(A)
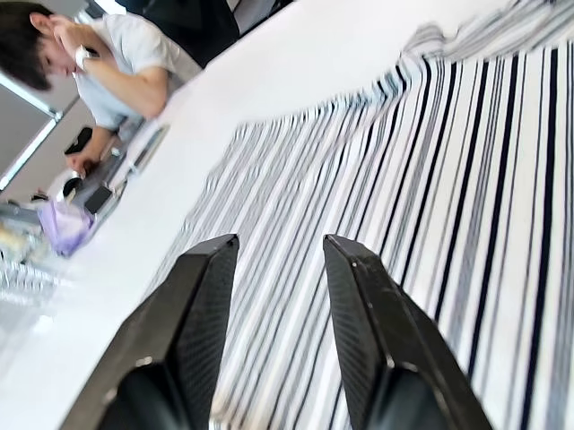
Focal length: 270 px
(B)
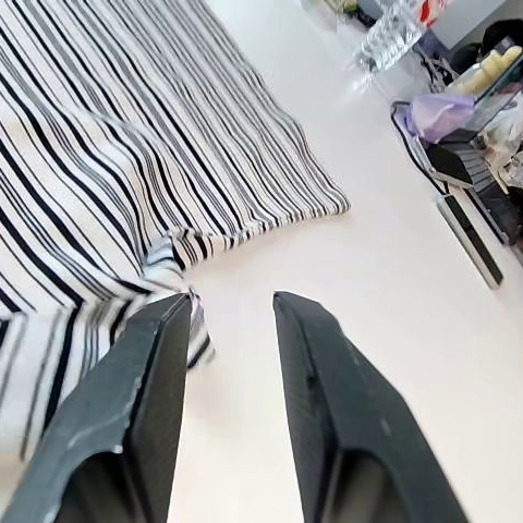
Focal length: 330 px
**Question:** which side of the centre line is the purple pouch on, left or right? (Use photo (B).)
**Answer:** right

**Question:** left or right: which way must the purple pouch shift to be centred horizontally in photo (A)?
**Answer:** right

